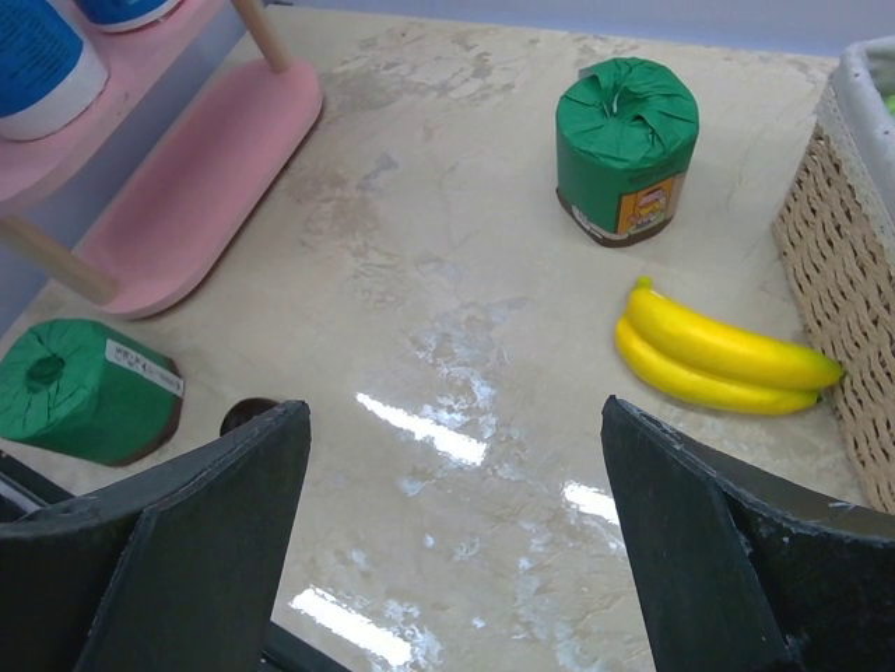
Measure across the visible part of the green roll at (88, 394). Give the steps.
Actual size ≈ 11.4 cm
Endpoints: (73, 455), (106, 326)
Size in the image = sqrt((106 - 73)^2 + (455 - 326)^2) = 133 px
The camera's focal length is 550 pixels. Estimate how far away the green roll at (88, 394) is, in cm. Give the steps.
Depth = focal length * actual size / size in the image = 550 * 11.4 / 133 = 47.1 cm
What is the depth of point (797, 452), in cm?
40.6
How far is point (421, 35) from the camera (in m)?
0.719
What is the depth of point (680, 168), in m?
0.445
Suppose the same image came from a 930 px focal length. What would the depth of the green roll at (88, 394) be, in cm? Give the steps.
Depth = focal length * actual size / size in the image = 930 * 11.4 / 133 = 79.7 cm
